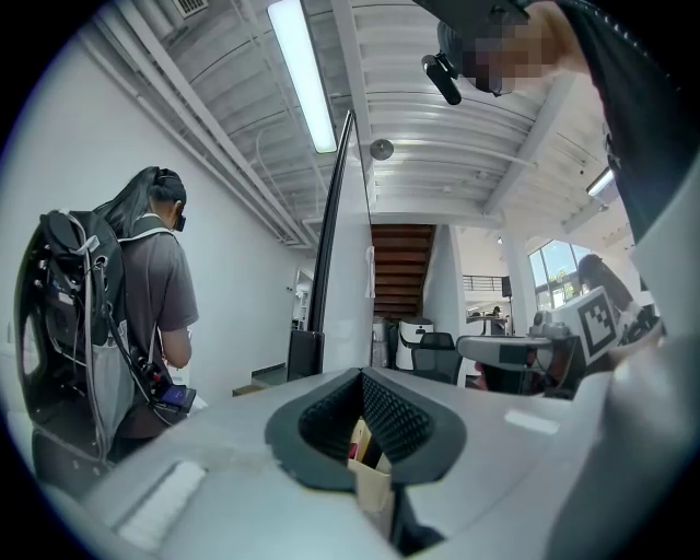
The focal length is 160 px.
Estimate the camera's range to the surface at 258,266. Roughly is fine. I'd estimate 229 cm.
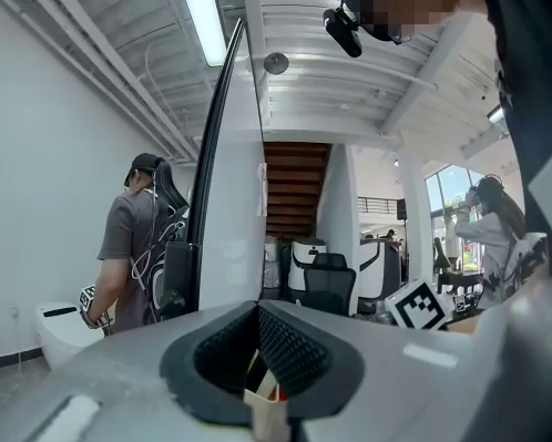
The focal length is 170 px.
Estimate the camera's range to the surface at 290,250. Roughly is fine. I'd estimate 287 cm.
